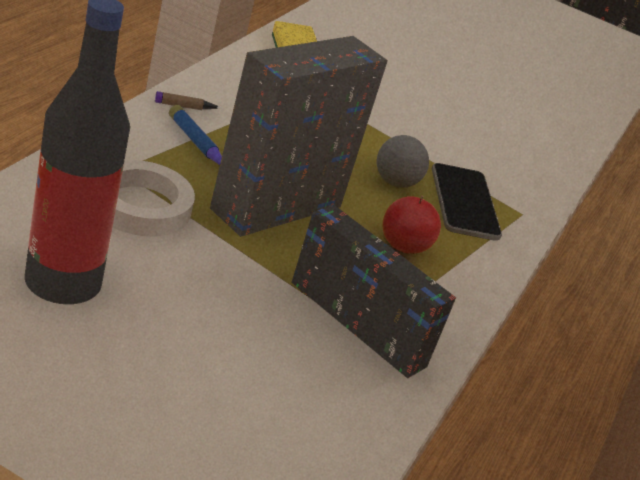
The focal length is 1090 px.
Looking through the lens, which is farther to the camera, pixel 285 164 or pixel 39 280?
pixel 285 164

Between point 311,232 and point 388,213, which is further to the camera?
point 388,213

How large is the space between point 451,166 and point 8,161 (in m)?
1.209

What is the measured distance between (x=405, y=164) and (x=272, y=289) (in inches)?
11.34

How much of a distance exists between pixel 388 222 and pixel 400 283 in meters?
0.197

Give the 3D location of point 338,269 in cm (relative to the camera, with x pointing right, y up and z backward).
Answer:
(1.9, -3.0, -112.6)

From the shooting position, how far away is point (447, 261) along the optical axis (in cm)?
129.3

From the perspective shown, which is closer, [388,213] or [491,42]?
[388,213]

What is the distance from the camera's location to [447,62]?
5.771 feet

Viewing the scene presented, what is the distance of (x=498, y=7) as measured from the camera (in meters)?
2.018

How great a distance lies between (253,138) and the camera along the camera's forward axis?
3.830ft

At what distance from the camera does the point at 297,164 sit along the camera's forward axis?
47.89 inches

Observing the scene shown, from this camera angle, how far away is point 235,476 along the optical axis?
3.088ft

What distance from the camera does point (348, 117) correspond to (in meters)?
1.229

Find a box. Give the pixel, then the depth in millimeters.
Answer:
(372, 290), 1101 millimeters

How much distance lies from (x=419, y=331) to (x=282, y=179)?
253mm

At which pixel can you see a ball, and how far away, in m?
(402, 161), 1.357 m

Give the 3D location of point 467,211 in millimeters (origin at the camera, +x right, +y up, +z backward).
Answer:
(186, 36, -1381)

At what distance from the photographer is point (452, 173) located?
1.450m
